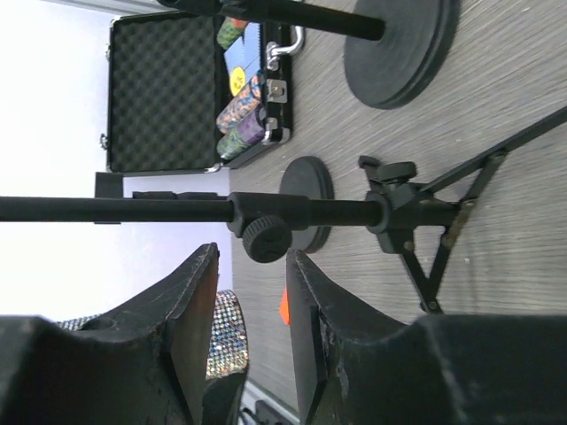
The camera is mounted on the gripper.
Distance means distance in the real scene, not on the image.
How far are the point at (389,371) and the point at (519,201) from each other? Roughly is fine. approximately 0.21 metres
the depth at the point at (404,149)? Roughly is fine. approximately 0.30 metres
between the point at (519,201) and the point at (182,214) which is further from camera the point at (519,201)
what is distance of the point at (337,99) to the camera
Roughly is fine. approximately 0.39 metres
Could you estimate how far the point at (389,371) is from the camera? Roughly is fine. approximately 0.04 metres
How far is the point at (117,170) away from the point at (362,323)? Roughly is fine. approximately 0.66 metres
Which is farther away in this picture, the point at (117,170) or the point at (362,323)? the point at (117,170)
Determine the distance from the point at (337,99) to the point at (404,149). Roughly is fine. approximately 0.11 metres
